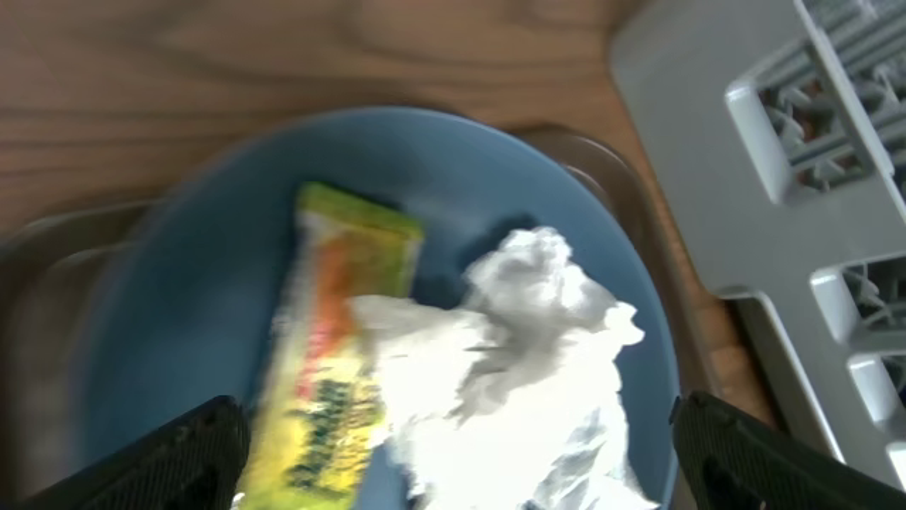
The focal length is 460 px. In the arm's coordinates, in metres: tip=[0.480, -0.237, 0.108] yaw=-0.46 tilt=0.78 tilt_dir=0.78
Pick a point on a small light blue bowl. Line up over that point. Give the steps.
Small light blue bowl: pixel (177, 340)
Going straight down, the gripper lands at: (389, 403)
Gap right in the image ≈ -0.073 m
Gap up in the image ≈ 0.019 m
Image right, in the arm's axes = (cos(yaw), sin(yaw)) = (cos(-0.46), sin(-0.46)) = (0.896, -0.444)
Image up, in the arm's axes = (-sin(yaw), cos(yaw)) = (0.444, 0.896)
Move = gap right × image right + gap up × image up = -0.073 × (0.896, -0.444) + 0.019 × (0.444, 0.896) = (-0.057, 0.049) m
Target = tip + move = (0.480, -0.237) + (-0.057, 0.049) = (0.423, -0.188) m
Distance to move = √((-0.057)² + 0.049²) = 0.075 m
Lined up already (within 0.02 m)? 0.075 ≥ 0.02, so no
